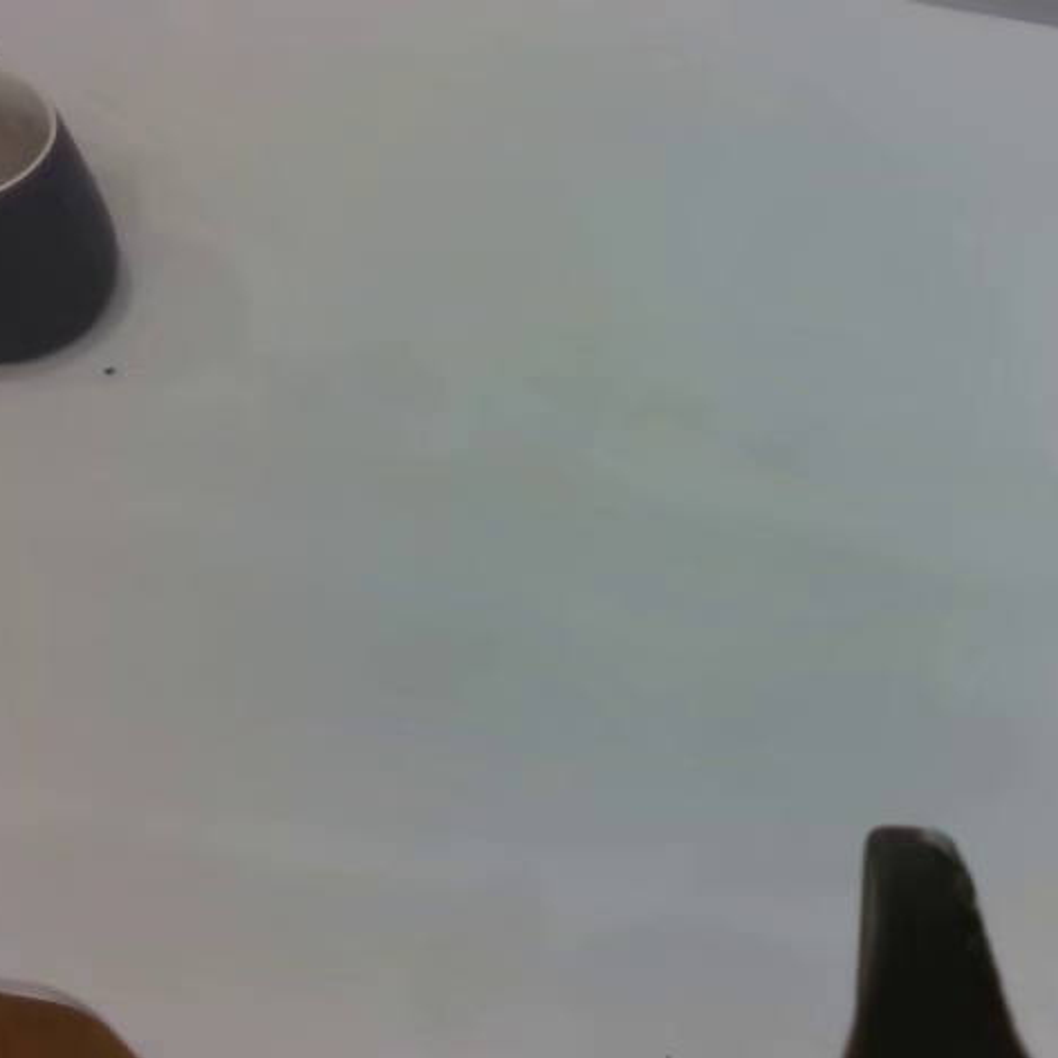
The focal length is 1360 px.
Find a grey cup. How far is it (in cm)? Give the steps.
Pixel: (16, 214)
Edges: (33, 88), (33, 359)
Size in pixels = 359 - 88 = 271 px
Real size: about 10.4 cm
Distance from the camera = focal length * real size / size in pixels = 1360 * 10.4 / 271 = 52.2 cm
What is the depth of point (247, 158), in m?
0.61
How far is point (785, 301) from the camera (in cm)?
59.9
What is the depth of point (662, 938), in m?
0.46
